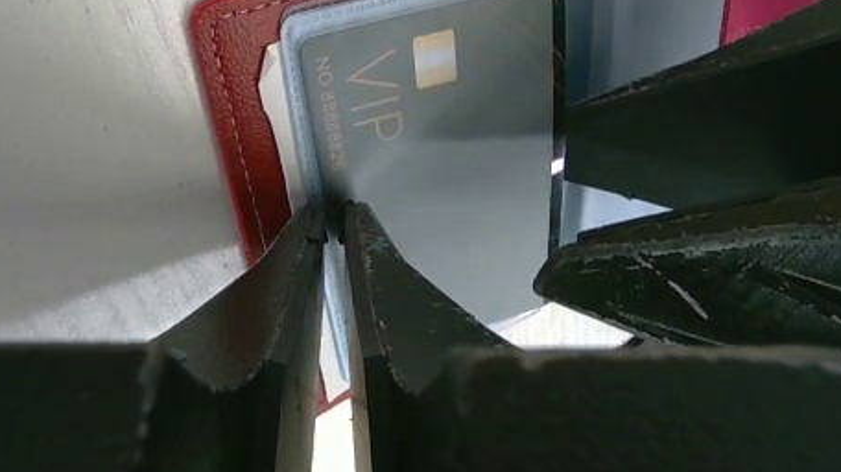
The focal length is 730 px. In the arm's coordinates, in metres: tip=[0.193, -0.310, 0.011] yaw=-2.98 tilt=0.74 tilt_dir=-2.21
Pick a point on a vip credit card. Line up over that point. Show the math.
Vip credit card: pixel (430, 94)
Where the gripper would land: (329, 218)
Error right in the image ≈ 0.021 m
Error up in the image ≈ 0.025 m
Image right, in the arm's axes = (cos(yaw), sin(yaw)) = (cos(-2.98), sin(-2.98)) = (-0.987, -0.161)
Image up, in the arm's axes = (-sin(yaw), cos(yaw)) = (0.161, -0.987)
Move = error right × image right + error up × image up = 0.021 × (-0.987, -0.161) + 0.025 × (0.161, -0.987) = (-0.017, -0.028) m
Target = tip + move = (0.193, -0.310) + (-0.017, -0.028) = (0.176, -0.338) m
Length of the move = √((-0.017)² + (-0.028)²) = 0.033 m
Lined up before moving (within 0.02 m)? 0.033 ≥ 0.02, so no
